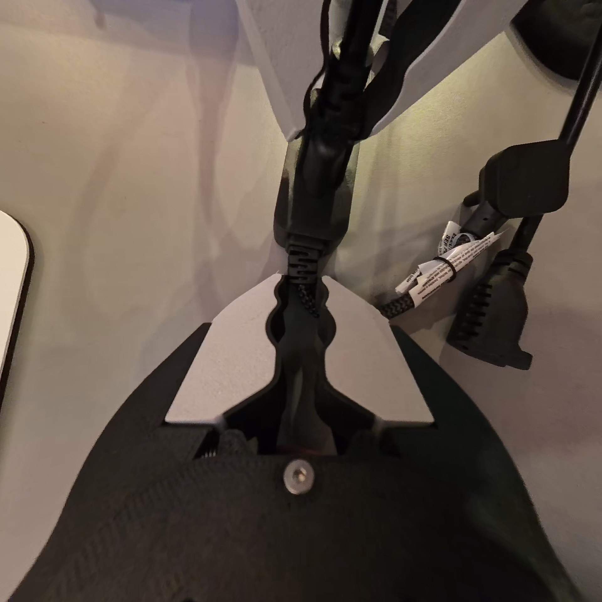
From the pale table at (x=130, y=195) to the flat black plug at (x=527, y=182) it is 0.208 m.
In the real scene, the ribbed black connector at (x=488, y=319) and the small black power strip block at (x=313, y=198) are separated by 0.107 m, point to point.
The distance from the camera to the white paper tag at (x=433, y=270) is 0.133 m.
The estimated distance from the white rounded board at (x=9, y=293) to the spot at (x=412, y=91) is 0.196 m.
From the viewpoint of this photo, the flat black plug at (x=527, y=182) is 0.123 m away.
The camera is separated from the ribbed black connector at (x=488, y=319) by 0.127 m.
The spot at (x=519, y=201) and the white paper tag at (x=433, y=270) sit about 0.051 m from each other.
